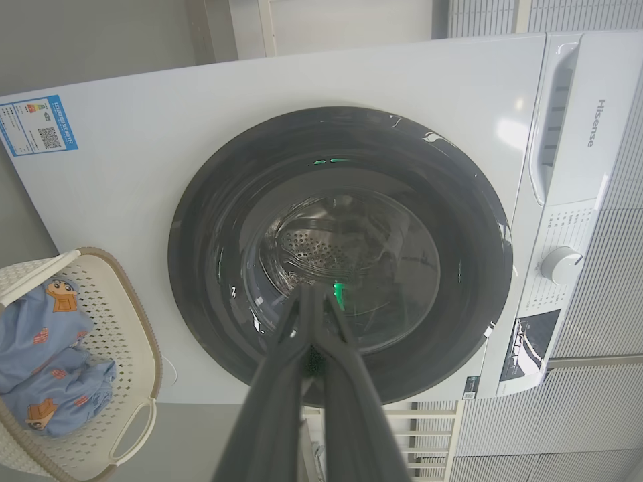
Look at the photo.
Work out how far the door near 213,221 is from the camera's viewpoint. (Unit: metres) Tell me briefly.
In this image, the depth of the door near 213,221 is roughly 0.442 meters.
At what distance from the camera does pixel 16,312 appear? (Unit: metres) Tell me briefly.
Seen from the camera, pixel 16,312 lies at a depth of 0.390 meters.
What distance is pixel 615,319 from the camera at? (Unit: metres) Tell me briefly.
The distance between the lens and pixel 615,319 is 1.801 meters.
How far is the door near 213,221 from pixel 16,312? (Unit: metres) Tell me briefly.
A straight line from the door near 213,221 to pixel 16,312 would be 0.265 meters long.
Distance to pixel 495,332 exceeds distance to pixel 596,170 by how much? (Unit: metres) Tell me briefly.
Behind pixel 596,170, at a greater camera distance, sits pixel 495,332, by 0.114 meters.
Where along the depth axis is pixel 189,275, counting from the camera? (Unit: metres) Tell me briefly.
Pixel 189,275 sits 0.473 meters from the camera.
